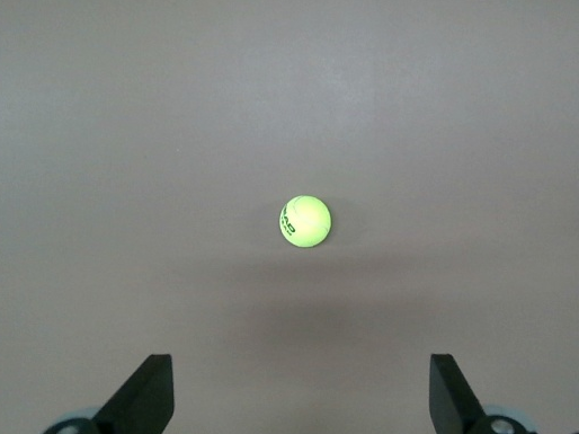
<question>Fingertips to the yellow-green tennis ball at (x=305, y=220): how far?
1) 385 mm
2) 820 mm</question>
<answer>1</answer>
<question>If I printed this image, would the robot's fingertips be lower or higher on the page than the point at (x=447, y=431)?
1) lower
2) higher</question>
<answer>2</answer>
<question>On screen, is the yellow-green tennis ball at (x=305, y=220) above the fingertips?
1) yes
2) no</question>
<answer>1</answer>
